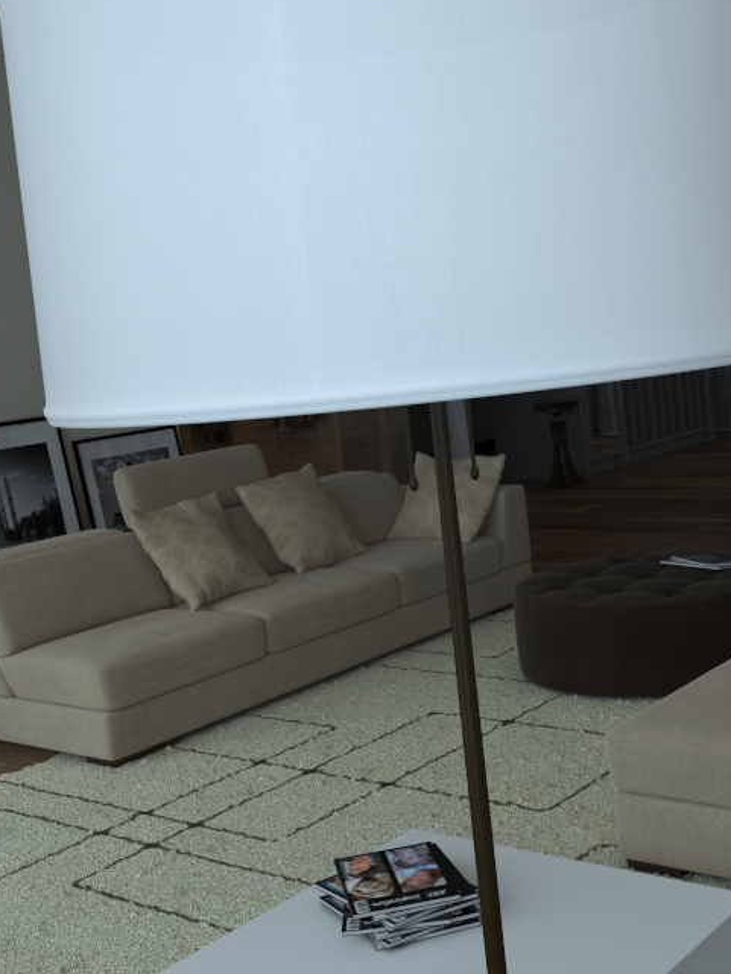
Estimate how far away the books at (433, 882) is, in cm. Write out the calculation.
Edge pixels: (377, 853), (476, 900)
Real size ≈ 23.1 cm
Apparent size = sqrt((476 - 377)^2 + (900 - 853)^2) = 110 px
Focal length ≈ 1350 px
Distance = focal length * real size / apparent size = 1350 * 23.1 / 110 = 283.5 cm
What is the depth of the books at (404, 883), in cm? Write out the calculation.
Edge pixels: (347, 908), (473, 885)
Real size ≈ 26.9 cm
Apparent size = sqrt((473 - 347)^2 + (908 - 885)^2) = 128 px
Distance = focal length * real size / apparent size = 1350 * 26.9 / 128 = 283.7 cm
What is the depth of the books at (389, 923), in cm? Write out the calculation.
Edge pixels: (322, 903), (480, 906)
Real size ≈ 33.3 cm
Apparent size = sqrt((480 - 322)^2 + (906 - 903)^2) = 158 px
Distance = focal length * real size / apparent size = 1350 * 33.3 / 158 = 284.5 cm
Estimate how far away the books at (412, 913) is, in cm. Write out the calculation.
Edge pixels: (318, 899), (477, 912)
Real size ≈ 33.5 cm
Apparent size = sqrt((477 - 318)^2 + (912 - 899)^2) = 160 px
Distance = focal length * real size / apparent size = 1350 * 33.5 / 160 = 282.7 cm
